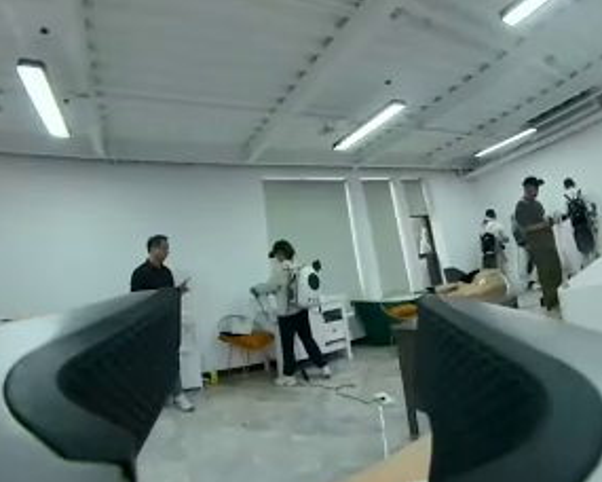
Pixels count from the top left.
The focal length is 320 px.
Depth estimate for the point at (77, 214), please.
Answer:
Maybe 337.2 centimetres.
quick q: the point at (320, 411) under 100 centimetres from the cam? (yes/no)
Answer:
No.
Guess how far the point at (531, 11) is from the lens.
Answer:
I'd say 152.1 centimetres.
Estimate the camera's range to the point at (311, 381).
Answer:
348.2 centimetres or so.
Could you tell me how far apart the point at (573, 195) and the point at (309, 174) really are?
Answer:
It comes to 420.6 centimetres.
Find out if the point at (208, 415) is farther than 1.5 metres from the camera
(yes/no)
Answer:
Yes.
